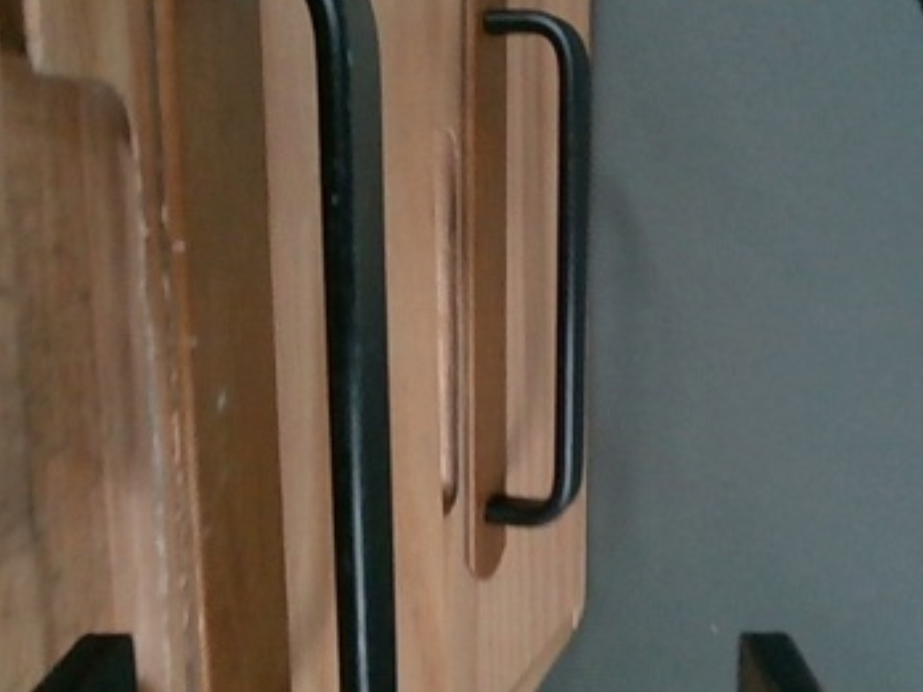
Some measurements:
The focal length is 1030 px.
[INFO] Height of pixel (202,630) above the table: 29.5 cm.
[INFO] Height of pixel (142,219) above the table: 29.7 cm.
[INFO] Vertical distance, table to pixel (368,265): 27.6 cm.
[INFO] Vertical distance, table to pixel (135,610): 30.7 cm.
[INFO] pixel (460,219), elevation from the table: 14.8 cm.
